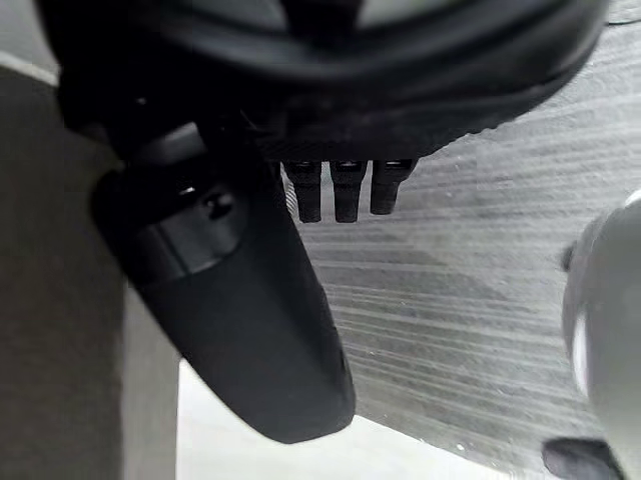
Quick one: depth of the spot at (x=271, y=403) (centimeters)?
Depth: 6.7 centimeters.

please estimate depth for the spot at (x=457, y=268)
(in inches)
About 23.4 inches.

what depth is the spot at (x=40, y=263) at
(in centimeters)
It's about 9.3 centimeters away.

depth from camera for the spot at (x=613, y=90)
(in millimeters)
About 456 millimeters from the camera.

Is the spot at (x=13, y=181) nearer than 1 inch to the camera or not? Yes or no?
no

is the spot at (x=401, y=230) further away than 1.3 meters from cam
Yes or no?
no

